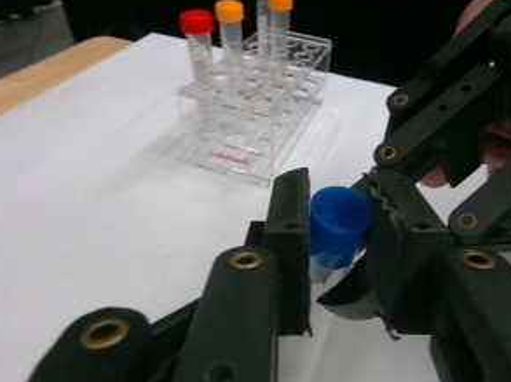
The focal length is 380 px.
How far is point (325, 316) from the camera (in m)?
0.239
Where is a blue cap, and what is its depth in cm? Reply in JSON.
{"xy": [340, 208], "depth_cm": 9.7}
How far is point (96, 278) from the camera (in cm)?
24.4
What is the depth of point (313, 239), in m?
0.095
